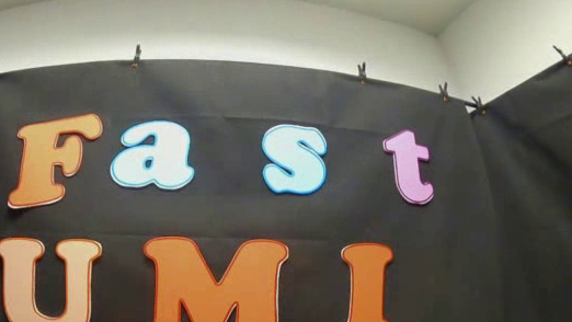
Looking through the camera, the spot at pixel 466,22 is about 86.8 in away.
Looking through the camera, the spot at pixel 26,186 is about 32.4 in away.
Looking through the camera, the spot at pixel 20,234 is about 29.7 in away.
Looking through the camera, the spot at pixel 273,319 is about 32.7 in away.
Looking through the camera, the spot at pixel 416,149 is about 48.5 in away.
Looking through the camera, the spot at pixel 443,69 is about 93.8 in away.
distance from the spot at pixel 115,105 to the spot at pixel 443,69 is roughly 88.6 in
The spot at pixel 466,22 and the spot at pixel 273,319 are 103.7 in apart.
